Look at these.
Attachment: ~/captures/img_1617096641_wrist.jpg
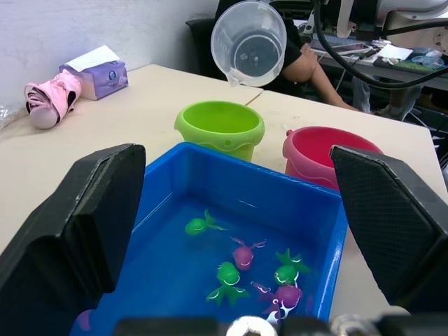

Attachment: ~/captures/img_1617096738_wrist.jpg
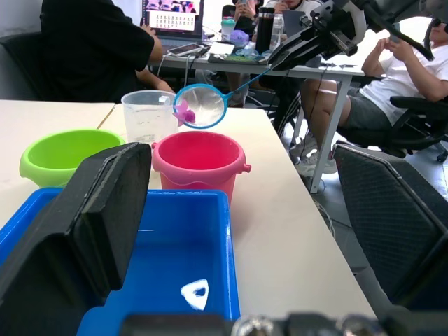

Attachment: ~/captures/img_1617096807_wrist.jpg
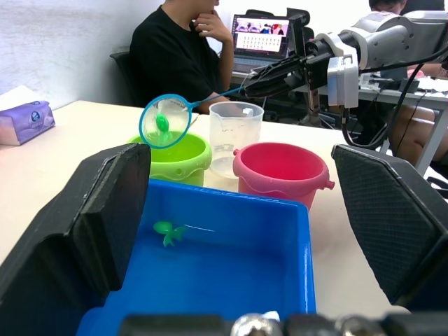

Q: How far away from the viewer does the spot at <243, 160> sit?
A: around 350 mm
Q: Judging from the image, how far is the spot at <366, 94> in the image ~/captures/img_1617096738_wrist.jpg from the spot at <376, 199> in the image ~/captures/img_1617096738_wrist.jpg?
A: around 1571 mm
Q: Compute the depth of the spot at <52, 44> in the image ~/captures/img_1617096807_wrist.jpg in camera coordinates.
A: around 716 mm
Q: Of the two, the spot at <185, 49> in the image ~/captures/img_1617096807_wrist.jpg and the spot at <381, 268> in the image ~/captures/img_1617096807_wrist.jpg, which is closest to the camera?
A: the spot at <381, 268> in the image ~/captures/img_1617096807_wrist.jpg
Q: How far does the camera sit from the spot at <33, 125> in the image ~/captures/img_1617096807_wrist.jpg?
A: around 570 mm
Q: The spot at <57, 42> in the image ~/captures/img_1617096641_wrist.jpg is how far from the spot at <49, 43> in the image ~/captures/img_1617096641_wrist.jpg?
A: around 20 mm
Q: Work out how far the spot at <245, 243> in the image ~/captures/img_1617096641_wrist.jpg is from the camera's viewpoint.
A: around 278 mm
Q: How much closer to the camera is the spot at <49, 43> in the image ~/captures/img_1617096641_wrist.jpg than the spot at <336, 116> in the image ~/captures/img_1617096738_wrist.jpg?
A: 696 mm
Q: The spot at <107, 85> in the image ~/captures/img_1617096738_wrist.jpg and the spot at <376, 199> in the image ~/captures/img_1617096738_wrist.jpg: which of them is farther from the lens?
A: the spot at <107, 85> in the image ~/captures/img_1617096738_wrist.jpg
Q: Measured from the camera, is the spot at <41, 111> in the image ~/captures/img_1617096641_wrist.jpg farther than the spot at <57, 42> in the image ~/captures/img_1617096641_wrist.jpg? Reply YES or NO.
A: NO
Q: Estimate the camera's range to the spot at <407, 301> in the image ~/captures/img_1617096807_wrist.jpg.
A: around 65 mm
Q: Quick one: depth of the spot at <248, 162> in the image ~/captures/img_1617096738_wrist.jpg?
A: around 482 mm
